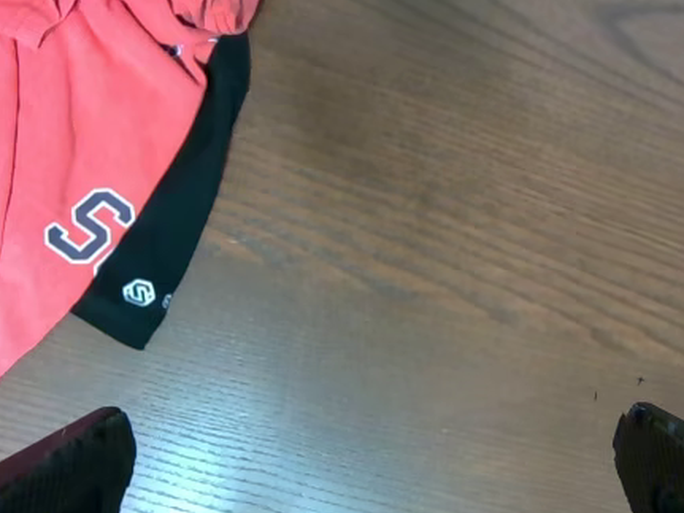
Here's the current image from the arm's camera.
What's the camera's distance to the spot at (403, 262)? In cm, please.

36.0 cm

Quick one: depth of the spot at (272, 62)? In cm, please.

35.8 cm

How far apart, point to point, are the spot at (403, 262) and the spot at (632, 94)? In cm, please.

22.5 cm

